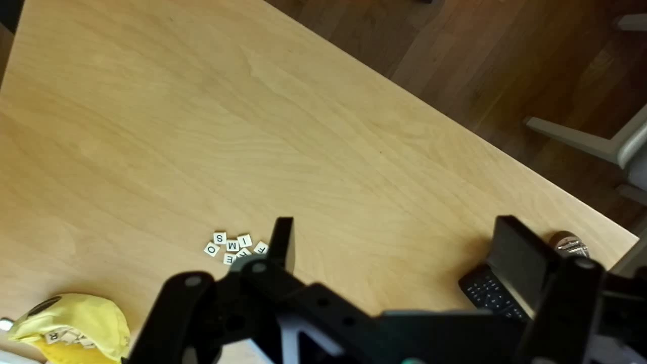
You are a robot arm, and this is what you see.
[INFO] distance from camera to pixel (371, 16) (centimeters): 123.3
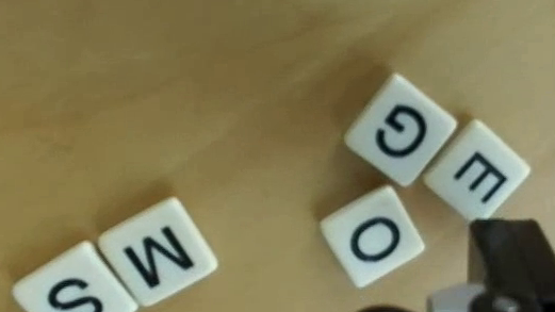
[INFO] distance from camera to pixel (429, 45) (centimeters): 16.5
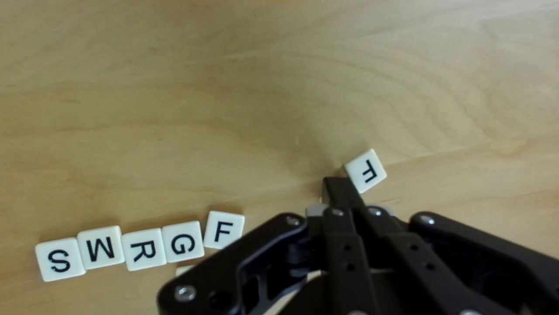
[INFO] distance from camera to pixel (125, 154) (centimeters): 15.4
